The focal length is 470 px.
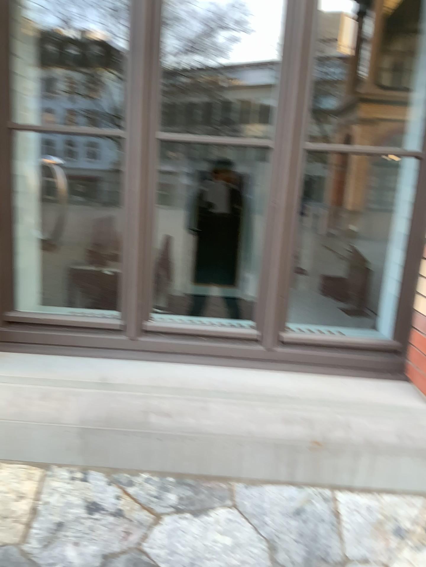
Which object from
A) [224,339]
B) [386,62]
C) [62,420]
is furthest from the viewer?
[386,62]

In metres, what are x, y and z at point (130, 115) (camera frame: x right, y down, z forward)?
(-0.31, -0.62, 1.80)

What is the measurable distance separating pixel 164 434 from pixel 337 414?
2.09 feet

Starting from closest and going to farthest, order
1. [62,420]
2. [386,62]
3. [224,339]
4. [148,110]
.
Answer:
[62,420] < [148,110] < [224,339] < [386,62]

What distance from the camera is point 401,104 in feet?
13.4

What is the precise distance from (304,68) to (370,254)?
98.4 inches

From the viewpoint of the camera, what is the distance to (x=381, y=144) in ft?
13.3

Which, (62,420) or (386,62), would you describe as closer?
(62,420)

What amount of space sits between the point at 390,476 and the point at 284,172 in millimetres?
1176

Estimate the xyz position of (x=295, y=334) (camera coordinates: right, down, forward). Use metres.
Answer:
(0.35, 0.24, 1.96)

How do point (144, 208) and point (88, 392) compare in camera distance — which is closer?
point (88, 392)

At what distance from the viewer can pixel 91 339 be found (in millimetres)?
1959

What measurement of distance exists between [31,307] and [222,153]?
102cm

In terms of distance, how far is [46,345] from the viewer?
1932 millimetres

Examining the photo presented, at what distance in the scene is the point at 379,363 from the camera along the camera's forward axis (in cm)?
199

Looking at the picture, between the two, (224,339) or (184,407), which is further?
(224,339)

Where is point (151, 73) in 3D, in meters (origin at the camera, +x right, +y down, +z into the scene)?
(-0.23, -0.77, 1.77)

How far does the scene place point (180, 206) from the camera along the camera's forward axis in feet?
6.22

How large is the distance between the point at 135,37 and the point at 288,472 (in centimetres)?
169

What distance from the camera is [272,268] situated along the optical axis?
6.15 ft

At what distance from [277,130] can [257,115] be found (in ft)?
0.34

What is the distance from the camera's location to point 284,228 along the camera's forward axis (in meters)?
1.85

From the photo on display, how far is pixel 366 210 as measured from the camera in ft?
13.1
